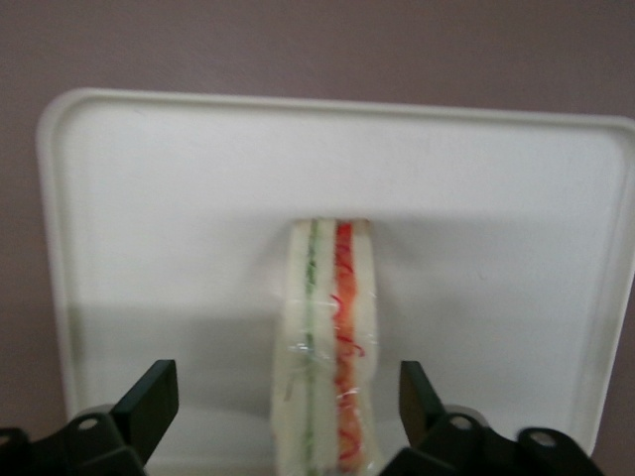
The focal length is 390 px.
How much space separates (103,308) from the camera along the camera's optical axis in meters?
0.258

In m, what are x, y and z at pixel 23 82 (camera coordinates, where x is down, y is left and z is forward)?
(-0.095, 0.176, 0.227)

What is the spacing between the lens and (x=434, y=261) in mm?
262

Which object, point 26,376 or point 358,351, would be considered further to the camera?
point 26,376

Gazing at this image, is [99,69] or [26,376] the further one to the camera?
[26,376]

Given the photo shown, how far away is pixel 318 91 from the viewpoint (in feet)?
0.772

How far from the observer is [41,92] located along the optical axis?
228mm

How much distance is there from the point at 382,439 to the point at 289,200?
0.193 meters

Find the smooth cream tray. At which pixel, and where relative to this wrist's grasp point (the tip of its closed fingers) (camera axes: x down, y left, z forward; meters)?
(149,198), offset (-0.081, 0.096, 0.080)

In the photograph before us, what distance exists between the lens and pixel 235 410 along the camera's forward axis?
279mm

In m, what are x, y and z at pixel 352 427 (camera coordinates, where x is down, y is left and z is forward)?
(0.082, -0.014, 0.170)

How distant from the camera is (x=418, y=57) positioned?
234 millimetres

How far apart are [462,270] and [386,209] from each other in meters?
0.069

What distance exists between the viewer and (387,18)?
0.229 metres

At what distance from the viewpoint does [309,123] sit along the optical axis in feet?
0.784

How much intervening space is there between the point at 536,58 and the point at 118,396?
359 mm

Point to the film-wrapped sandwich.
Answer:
[331, 348]

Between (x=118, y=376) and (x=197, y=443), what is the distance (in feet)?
0.249

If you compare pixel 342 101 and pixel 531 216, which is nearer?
pixel 342 101
